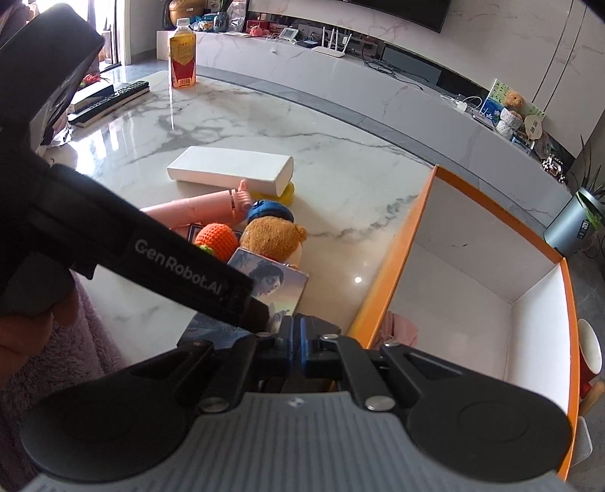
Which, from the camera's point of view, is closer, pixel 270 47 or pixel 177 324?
pixel 177 324

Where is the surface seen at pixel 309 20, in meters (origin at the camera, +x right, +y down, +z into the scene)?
(0.070, -1.666, 1.507)

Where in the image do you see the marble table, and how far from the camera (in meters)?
(321,125), 0.532 meters

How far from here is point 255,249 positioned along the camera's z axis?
247 millimetres

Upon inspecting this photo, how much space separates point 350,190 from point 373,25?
5.612ft

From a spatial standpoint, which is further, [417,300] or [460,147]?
[460,147]

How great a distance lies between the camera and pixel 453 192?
0.285 metres

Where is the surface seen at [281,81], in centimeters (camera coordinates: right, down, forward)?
(-11.9, -119.5, 169.1)

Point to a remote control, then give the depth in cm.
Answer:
[110,100], 46.3 cm

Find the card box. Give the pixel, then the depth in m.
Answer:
(276,282), 0.195 m

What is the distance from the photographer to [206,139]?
43.7 centimetres

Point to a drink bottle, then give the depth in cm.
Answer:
(183, 57), 51.4 cm

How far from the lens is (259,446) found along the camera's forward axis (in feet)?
0.147

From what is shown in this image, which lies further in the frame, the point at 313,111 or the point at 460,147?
the point at 460,147

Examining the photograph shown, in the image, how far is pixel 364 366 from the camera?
0.072 meters

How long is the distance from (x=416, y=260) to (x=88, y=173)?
0.506 meters

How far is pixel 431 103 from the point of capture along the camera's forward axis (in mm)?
1334

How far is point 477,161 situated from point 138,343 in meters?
1.809

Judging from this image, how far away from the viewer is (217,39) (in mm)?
1643

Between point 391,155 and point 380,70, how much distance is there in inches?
51.71

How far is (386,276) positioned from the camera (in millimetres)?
214
